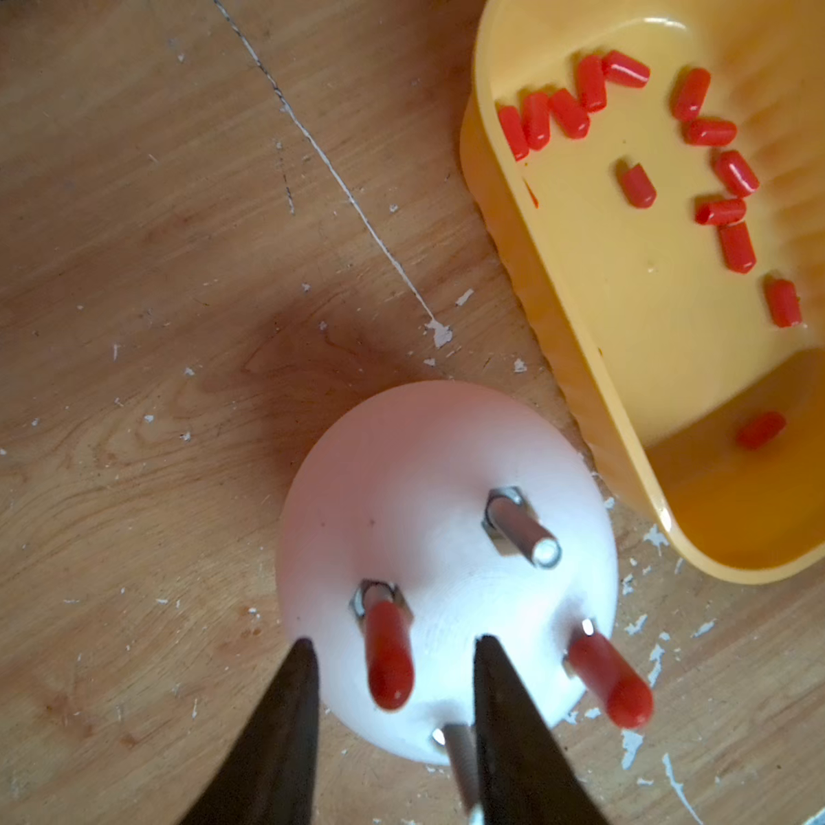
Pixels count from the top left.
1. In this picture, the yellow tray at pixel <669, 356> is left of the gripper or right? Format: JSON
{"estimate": "right"}
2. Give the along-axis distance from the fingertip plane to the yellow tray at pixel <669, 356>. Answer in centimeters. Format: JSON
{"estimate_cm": 16.4}
